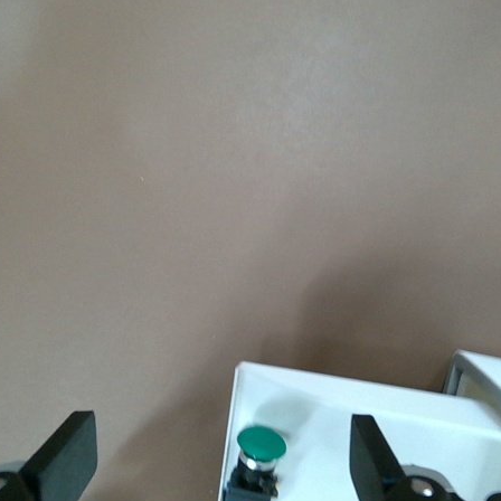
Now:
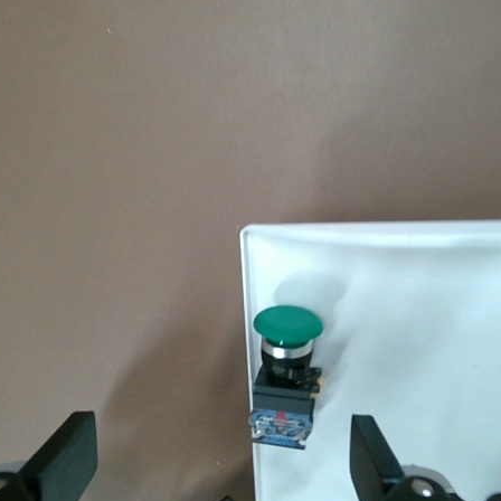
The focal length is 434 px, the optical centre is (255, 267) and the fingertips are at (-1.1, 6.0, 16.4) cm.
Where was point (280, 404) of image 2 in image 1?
out of view
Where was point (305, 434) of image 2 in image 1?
out of view
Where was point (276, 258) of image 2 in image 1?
[259, 389]
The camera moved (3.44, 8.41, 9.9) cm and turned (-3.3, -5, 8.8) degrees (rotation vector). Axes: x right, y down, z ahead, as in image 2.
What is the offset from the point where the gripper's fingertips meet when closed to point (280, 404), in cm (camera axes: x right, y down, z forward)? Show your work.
In image 1: out of view, so can't triangulate
Estimated depth ≈ 24.3 cm
Right of the camera = (x − centre x) × depth ÷ focal length = (280 − 255) × 24.3 ÷ 434 = 1.4 cm
Down from the camera = (y − centre y) × depth ÷ focal length = (404 − 267) × 24.3 ÷ 434 = 7.7 cm
Offset = (right, down, depth) − fingertips = (1.4, 7.7, 24.3) − (-1.1, 6.0, 16.4) = (2.5, 1.7, 7.9) cm
Between the fingers? no
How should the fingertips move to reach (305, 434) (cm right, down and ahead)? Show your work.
In image 1: out of view, so can't triangulate
Estimated depth ≈ 24.7 cm
Right of the camera = (x − centre x) × depth ÷ focal length = (305 − 255) × 24.7 ÷ 434 = 2.8 cm
Down from the camera = (y − centre y) × depth ÷ focal length = (434 − 267) × 24.7 ÷ 434 = 9.5 cm
Offset = (right, down, depth) − fingertips = (2.8, 9.5, 24.7) − (-1.1, 6.0, 16.4) = (3.9, 3.5, 8.3) cm
Between the fingers? no
